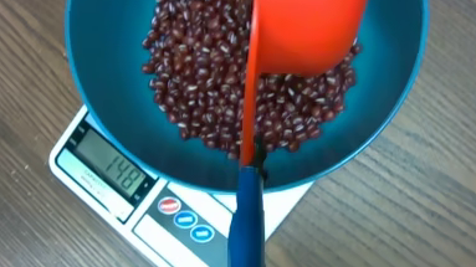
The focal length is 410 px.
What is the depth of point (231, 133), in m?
0.226
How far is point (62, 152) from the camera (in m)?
0.275
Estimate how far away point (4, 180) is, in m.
0.295
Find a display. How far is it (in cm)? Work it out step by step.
Position in the image: (118, 171)
Edges: (82, 140), (137, 187)
Span in pixels = √((137 − 82)² + (187 − 140)²) = 72 px
Physical span ≈ 5.0 cm
Depth = focal length × physical span / span in pixels = 410 × 5.0 / 72 = 28.5 cm
